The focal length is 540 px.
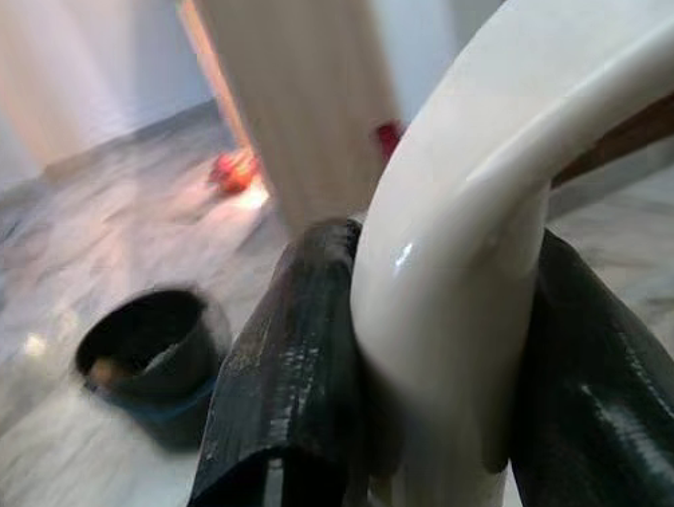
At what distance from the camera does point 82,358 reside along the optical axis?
3.430 ft

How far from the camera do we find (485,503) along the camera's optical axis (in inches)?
3.05

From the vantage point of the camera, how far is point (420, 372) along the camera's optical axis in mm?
60

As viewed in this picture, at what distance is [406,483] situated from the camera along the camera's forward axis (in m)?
0.07

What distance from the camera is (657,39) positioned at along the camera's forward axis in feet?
0.22

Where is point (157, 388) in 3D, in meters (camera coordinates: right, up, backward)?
(-0.316, -0.236, -0.970)

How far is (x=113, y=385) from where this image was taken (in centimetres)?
95.7

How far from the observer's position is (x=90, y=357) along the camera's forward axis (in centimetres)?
106.6

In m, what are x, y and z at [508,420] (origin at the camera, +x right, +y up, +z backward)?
(0.021, -0.021, -0.068)

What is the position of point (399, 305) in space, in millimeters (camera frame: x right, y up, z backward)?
(7, -5, -57)

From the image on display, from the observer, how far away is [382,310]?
0.06 meters

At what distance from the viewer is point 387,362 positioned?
0.06m
